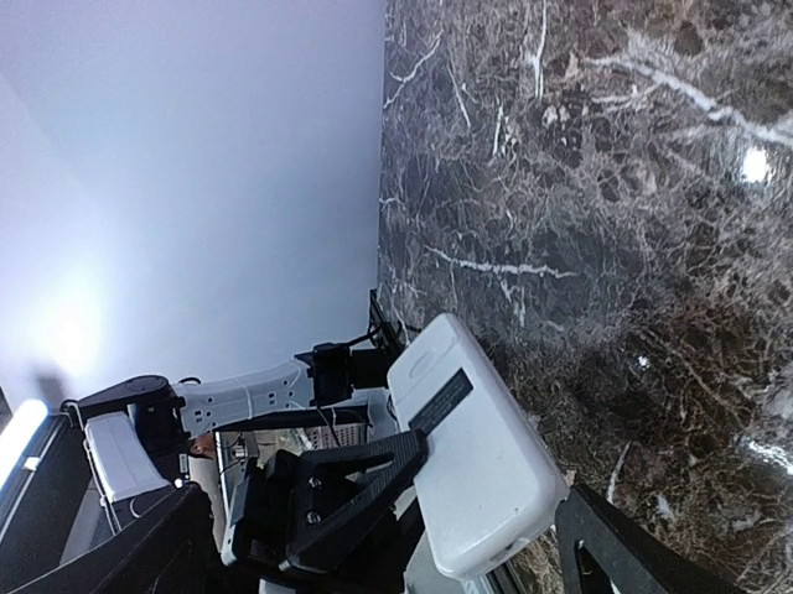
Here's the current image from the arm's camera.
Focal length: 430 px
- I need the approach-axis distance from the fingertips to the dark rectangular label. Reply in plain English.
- About 7.8 centimeters.
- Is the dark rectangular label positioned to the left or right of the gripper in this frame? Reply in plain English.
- Right, judging by the image.
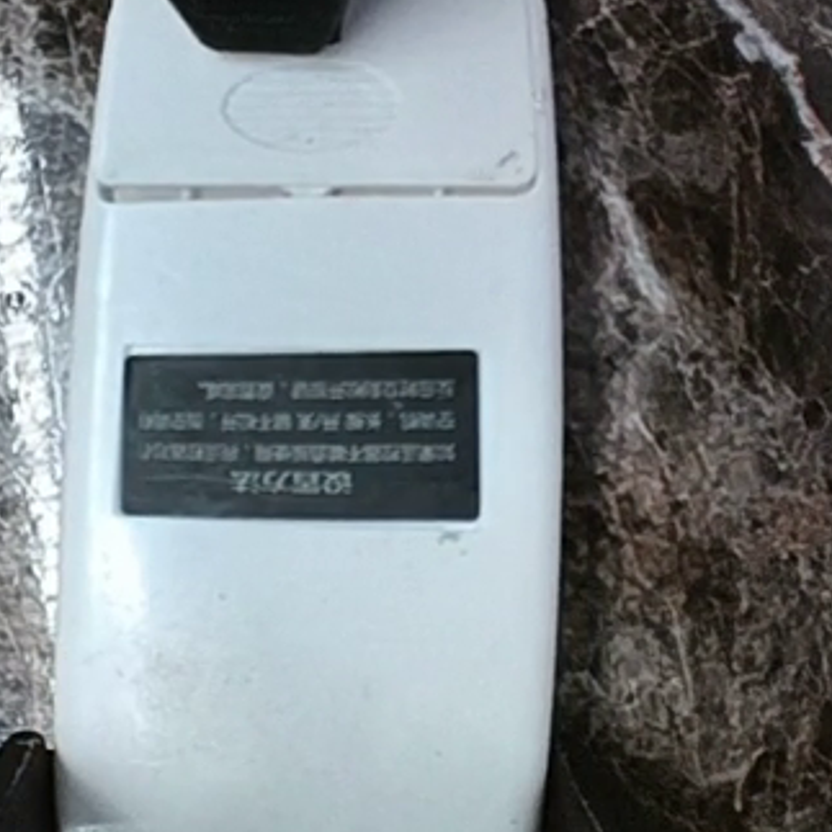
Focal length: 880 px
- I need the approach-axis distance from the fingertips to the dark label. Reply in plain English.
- About 1.4 centimeters.
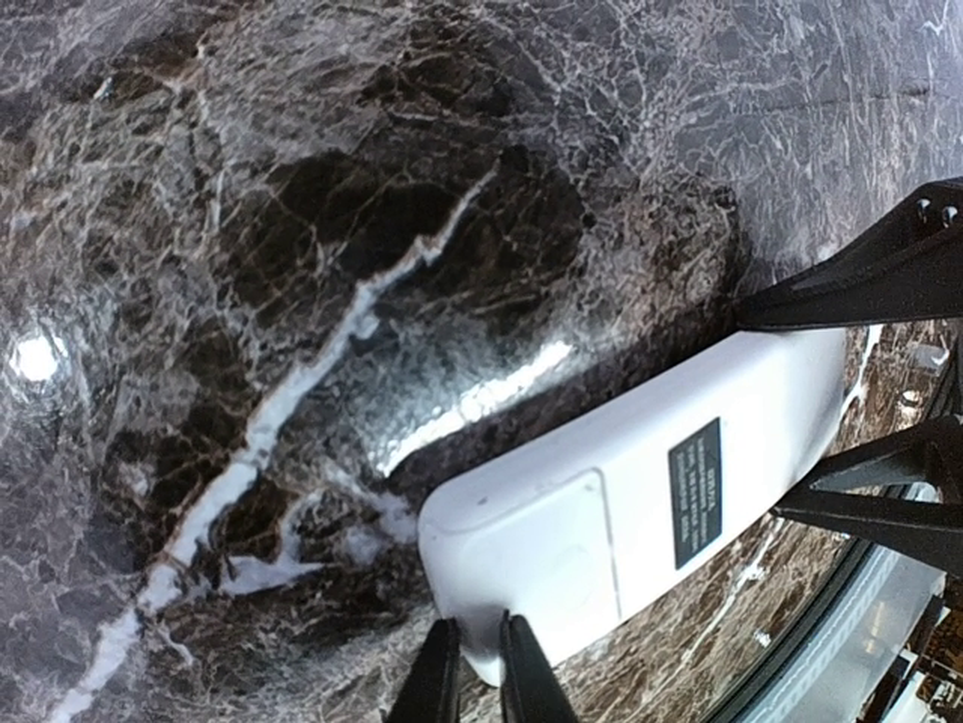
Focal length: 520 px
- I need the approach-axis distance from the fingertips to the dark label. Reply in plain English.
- About 2.4 centimeters.
